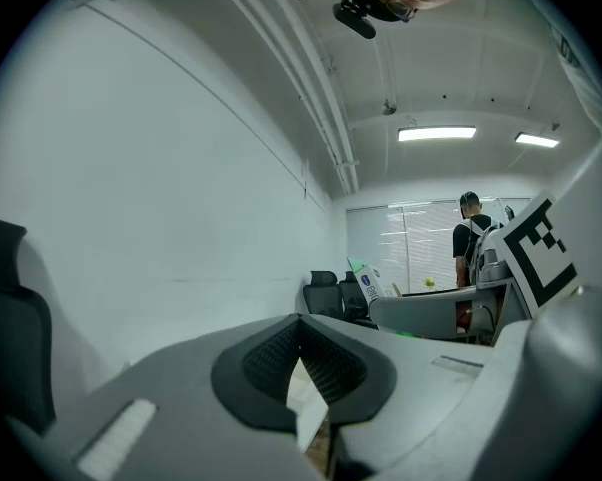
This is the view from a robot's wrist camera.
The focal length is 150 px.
Q: Which one is deeper in the image, the surface at (395, 250) or the surface at (234, 242)?
A: surface at (395, 250)
Q: Work out whether the surface at (362, 116) or the surface at (217, 115) is the more distant one.
A: surface at (362, 116)
Q: Depth check: is the surface at (260, 145) in front of the surface at (304, 118) from the camera's point of view? Return a boolean.
A: true
